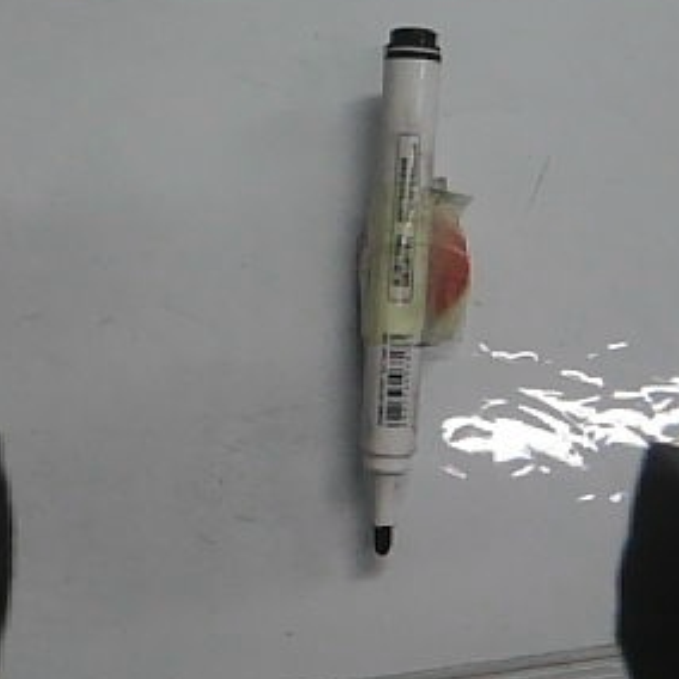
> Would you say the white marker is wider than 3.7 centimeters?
nope
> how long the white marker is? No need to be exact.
14 centimeters
